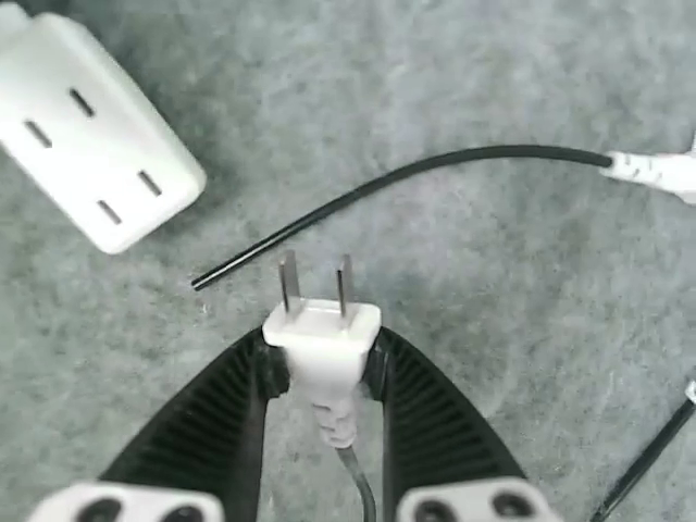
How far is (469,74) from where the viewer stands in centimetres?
14.1

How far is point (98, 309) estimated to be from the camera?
0.145 metres

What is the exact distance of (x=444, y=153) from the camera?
0.481ft

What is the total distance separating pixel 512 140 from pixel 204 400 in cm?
11.4

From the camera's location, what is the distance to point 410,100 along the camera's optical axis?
0.462ft

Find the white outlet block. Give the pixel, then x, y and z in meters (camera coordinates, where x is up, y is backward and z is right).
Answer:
[92,131], at (0.029, -0.111, -0.060)

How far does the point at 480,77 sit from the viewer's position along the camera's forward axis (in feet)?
0.467

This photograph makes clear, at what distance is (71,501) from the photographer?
0.070 meters

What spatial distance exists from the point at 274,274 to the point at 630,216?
11.9 cm

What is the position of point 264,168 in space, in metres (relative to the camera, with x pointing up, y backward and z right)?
(0.027, -0.141, -0.027)

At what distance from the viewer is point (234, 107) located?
13.4 centimetres

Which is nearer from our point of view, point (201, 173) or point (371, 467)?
point (201, 173)

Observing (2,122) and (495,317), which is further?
(495,317)

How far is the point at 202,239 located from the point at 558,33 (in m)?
0.120

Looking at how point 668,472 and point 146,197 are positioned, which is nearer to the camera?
point 146,197

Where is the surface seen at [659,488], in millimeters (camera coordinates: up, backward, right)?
(-98, -210, 129)

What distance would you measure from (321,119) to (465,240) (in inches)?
2.34

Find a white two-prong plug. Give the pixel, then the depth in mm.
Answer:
(323, 332), 116 mm

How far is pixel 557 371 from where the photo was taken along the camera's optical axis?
180 millimetres
